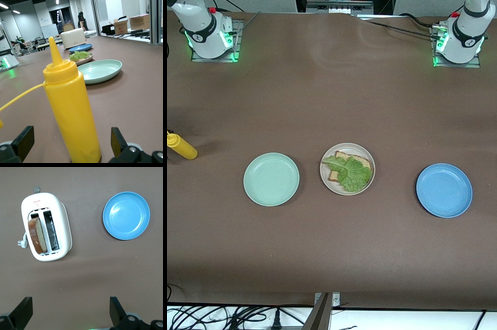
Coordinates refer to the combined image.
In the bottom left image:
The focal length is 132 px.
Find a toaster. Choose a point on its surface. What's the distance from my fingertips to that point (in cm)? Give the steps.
Where the fingertips would meet: at (71, 299), depth ≈ 16.4 cm
Toaster: at (61, 218), depth ≈ 42.7 cm
Forward = object depth - fingertip depth = 42.7 - 16.4 = 26.3 cm
Right of the fingertips ≈ -5.1 cm
Down from the fingertips ≈ -16.6 cm
Total distance = √(forward² + right² + down²) = √(26.3² + (-5.1)² + (-16.6)²) = 31.5 cm
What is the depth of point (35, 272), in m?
0.617
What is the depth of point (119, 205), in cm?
55.9
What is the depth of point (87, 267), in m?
0.611
